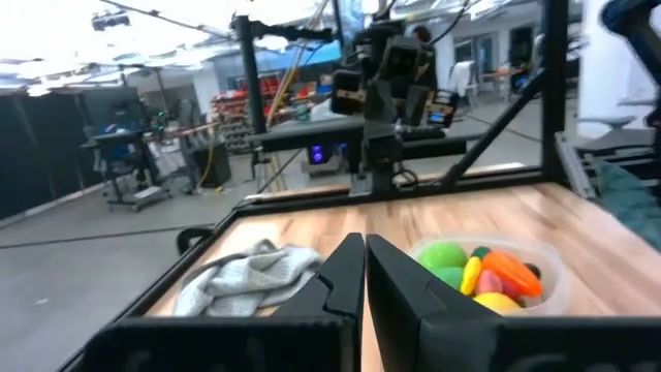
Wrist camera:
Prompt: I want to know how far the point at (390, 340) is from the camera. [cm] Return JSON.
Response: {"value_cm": 7.5}

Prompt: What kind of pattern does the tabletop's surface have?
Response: Light wood grain

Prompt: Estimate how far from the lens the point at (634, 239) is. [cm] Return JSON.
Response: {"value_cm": 45.4}

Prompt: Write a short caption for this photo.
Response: Robot gripper over a lab workbench

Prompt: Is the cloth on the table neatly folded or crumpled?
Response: Crumpled

